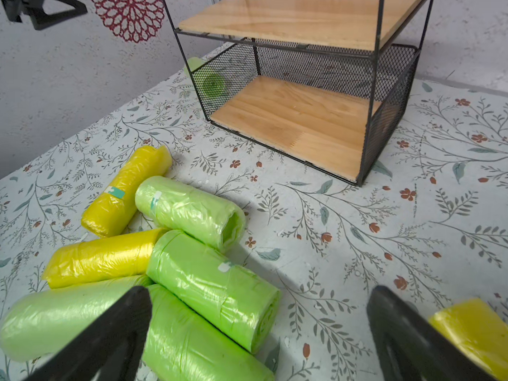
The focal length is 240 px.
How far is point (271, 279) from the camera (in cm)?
25.6
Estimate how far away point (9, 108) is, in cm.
52.3
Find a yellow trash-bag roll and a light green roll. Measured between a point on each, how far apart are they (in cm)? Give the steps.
Yellow trash-bag roll: pixel (107, 217), depth ≈ 30.7 cm
Light green roll: pixel (183, 208), depth ≈ 27.8 cm
Offset across the image ≈ 10.8 cm
Depth offset = 30.7 − 27.8 = 2.9 cm
Total distance = √(offset across the image² + depth offset²) = √(10.8² + 2.9²) = 11.2 cm
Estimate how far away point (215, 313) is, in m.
0.203
